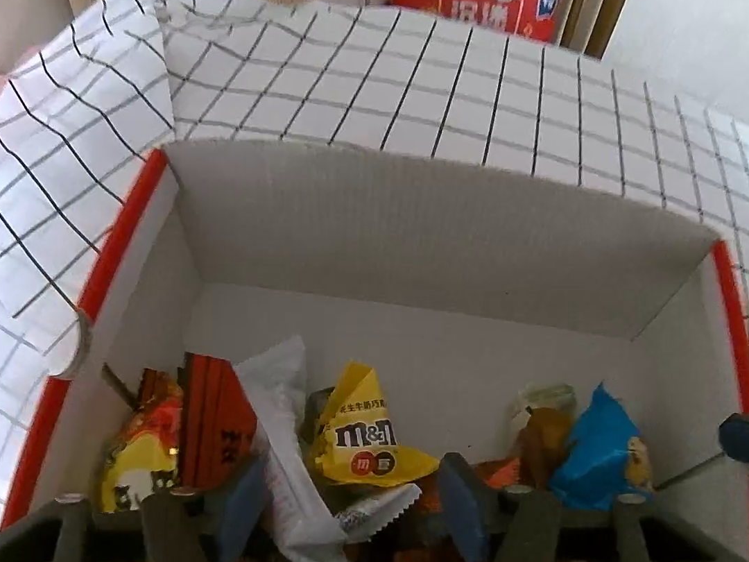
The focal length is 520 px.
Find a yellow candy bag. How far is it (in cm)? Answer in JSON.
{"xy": [355, 447], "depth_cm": 20.1}
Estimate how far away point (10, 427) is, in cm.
26.2
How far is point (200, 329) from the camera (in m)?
0.29
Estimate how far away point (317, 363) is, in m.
0.28
